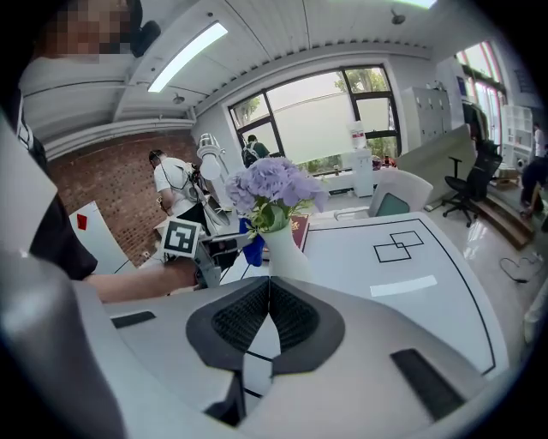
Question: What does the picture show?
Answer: A gripper's view over a white table with purple flowers in a white vase, in a room with people and office furniture.

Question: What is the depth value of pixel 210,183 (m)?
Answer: approx. 3.179 m

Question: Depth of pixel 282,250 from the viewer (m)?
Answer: approx. 0.213 m

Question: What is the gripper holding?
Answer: Nothing.

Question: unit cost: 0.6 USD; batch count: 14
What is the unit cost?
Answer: 0.6 USD

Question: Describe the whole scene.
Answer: A wide-angle view from a gripper shows a white table with black line markings and a white vase of purple flowers. Behind it are several people, a brick wall, large windows and office chairs. Long ceiling lights hang above the room.

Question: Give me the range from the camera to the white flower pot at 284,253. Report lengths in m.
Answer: approx. 0.215 m

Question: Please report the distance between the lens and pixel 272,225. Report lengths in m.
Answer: approx. 0.183 m

